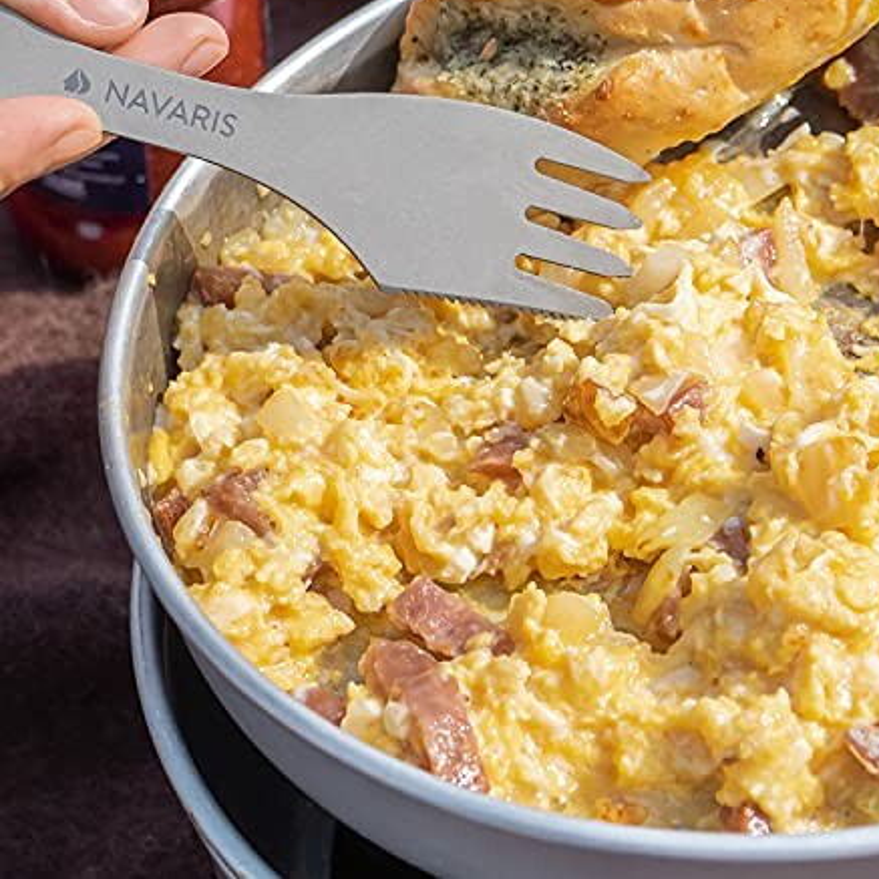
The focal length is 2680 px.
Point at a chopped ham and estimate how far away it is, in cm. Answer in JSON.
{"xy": [427, 711], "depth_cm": 49.0}
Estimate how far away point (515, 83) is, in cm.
58.4
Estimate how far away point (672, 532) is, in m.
0.524
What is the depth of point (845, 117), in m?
0.627
